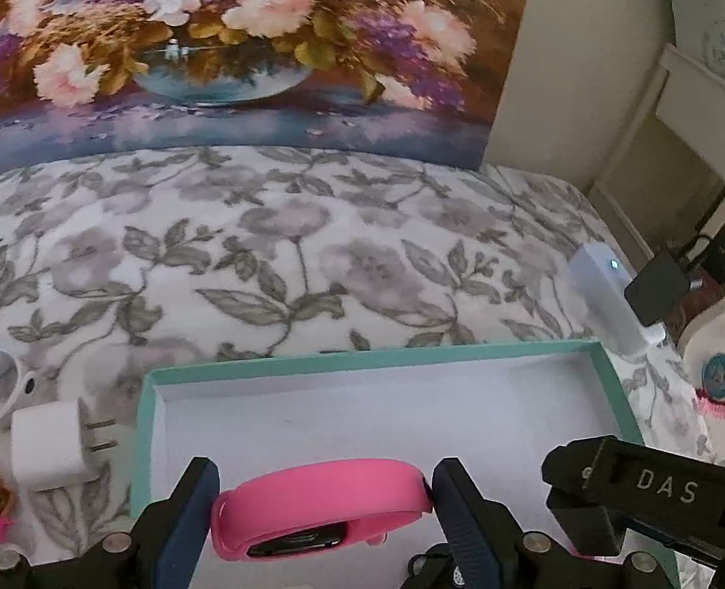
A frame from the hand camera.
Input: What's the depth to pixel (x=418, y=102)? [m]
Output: The depth of pixel (x=418, y=102) is 0.370 metres.
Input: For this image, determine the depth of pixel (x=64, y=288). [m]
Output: Looking through the camera, pixel (x=64, y=288) is about 0.219 metres away.
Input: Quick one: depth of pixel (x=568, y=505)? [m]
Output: Pixel (x=568, y=505) appears at a camera distance of 0.143 metres.
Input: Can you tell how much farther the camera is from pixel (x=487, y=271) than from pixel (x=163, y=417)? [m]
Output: The extra depth of pixel (x=487, y=271) over pixel (x=163, y=417) is 0.132 metres.
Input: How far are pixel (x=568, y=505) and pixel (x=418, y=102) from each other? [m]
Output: distance from pixel (x=568, y=505) to pixel (x=418, y=102) is roughly 0.367 metres
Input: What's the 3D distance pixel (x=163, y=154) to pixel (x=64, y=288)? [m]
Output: A string stretched from pixel (x=163, y=154) to pixel (x=64, y=288) would measure 0.180 metres.
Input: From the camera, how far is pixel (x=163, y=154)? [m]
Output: The distance from the camera to pixel (x=163, y=154) is 0.340 metres.
